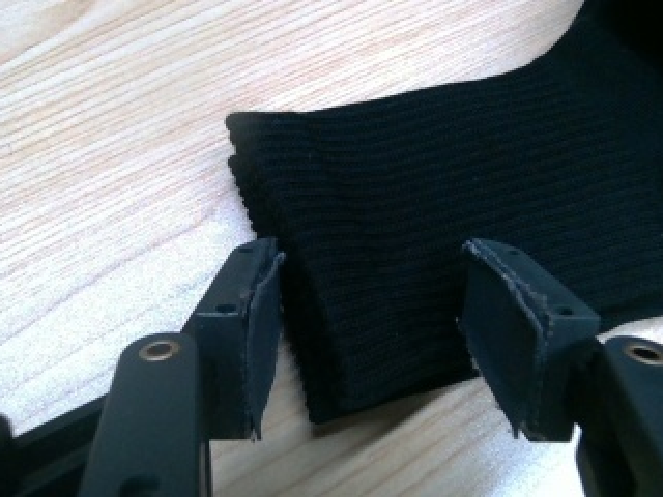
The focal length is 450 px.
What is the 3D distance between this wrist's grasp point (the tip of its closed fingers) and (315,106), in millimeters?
58

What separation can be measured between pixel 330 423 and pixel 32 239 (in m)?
0.089

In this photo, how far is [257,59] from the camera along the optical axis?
0.145 metres

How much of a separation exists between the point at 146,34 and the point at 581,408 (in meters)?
0.158

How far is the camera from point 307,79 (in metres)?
0.142

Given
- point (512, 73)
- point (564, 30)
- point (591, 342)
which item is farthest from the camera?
point (564, 30)

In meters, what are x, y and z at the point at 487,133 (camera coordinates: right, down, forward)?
(0.041, -0.030, 0.118)

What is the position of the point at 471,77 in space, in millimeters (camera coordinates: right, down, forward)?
(46, -56, 146)

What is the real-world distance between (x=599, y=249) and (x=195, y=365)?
91mm

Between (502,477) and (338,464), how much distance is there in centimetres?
3.6

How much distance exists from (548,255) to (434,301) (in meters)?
0.030

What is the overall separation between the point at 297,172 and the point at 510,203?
0.051 m

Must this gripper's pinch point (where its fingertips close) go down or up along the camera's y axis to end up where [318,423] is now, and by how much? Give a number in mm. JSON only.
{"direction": "down", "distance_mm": 31}

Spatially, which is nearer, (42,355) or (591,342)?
(591,342)

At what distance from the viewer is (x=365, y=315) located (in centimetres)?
9.0

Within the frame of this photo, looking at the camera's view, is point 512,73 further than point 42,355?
Yes

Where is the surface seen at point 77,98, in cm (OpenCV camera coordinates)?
(-7.7, -4.5, 13.5)

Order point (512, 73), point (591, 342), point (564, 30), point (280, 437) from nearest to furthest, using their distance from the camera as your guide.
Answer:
point (591, 342)
point (280, 437)
point (512, 73)
point (564, 30)

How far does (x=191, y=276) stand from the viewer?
11.4 centimetres

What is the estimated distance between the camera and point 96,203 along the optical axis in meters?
0.121

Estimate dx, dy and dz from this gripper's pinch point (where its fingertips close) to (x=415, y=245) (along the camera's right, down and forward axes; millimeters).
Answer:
(9, -8, -14)

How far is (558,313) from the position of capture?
6.8cm

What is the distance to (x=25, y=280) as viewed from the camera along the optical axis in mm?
111

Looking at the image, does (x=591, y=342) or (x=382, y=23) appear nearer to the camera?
(x=591, y=342)

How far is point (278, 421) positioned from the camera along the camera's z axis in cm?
10.0

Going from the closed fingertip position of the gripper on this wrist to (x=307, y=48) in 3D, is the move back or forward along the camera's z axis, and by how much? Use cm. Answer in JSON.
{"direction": "forward", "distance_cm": 3.4}

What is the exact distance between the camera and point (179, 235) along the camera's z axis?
11.8 cm
